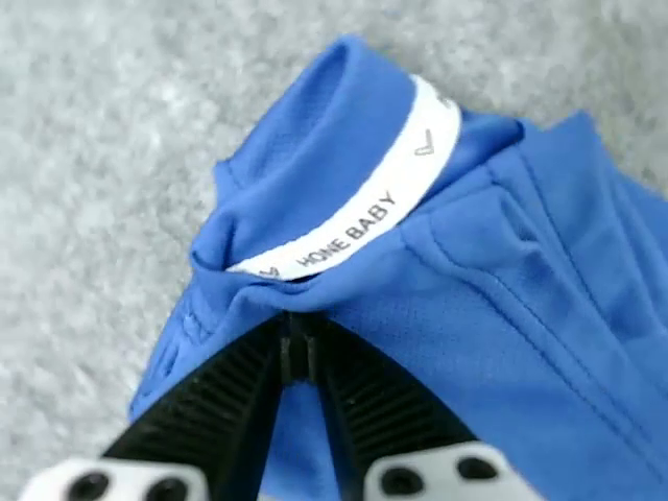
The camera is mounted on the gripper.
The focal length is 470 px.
Compare the point at [23, 28] with the point at [249, 440]: which one is closer to the camera?

The point at [249, 440].

Distance between the point at [208, 438] and the point at [249, 440] please

0.010 metres.

What is the depth value of the point at [319, 324]?

0.124 metres.

Looking at this photo, is the point at [120, 117] farther from the camera than the point at [208, 438]?

Yes.

What is the true 3D distance from the point at [654, 141] to the point at [120, 117]?

0.141 metres.

